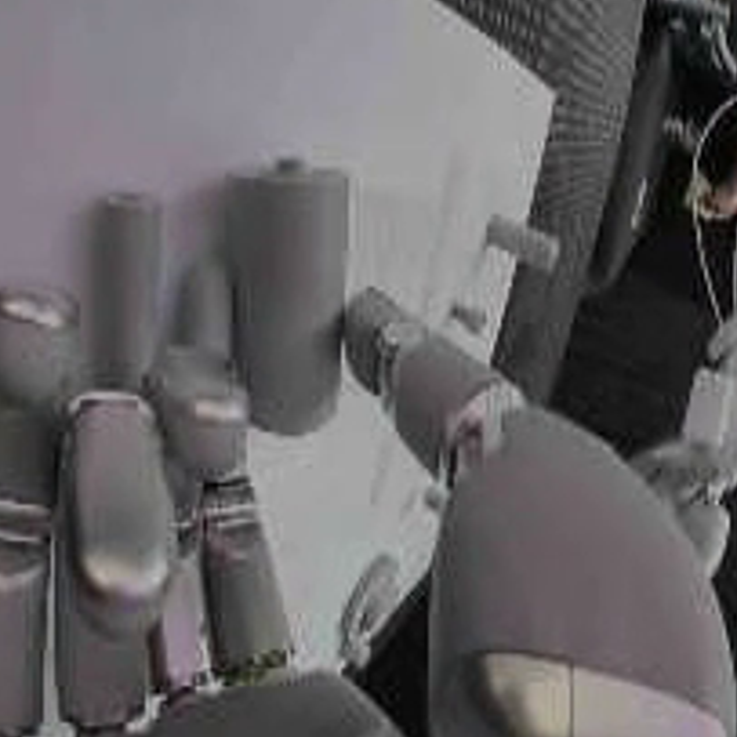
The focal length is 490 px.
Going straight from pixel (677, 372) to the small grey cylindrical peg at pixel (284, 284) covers 196.3 cm.
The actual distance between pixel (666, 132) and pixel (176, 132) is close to 170.7 cm.
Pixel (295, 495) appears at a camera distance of 22.3 cm.
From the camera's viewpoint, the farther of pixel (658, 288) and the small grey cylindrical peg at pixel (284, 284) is pixel (658, 288).
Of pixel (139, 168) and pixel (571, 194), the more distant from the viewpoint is pixel (571, 194).
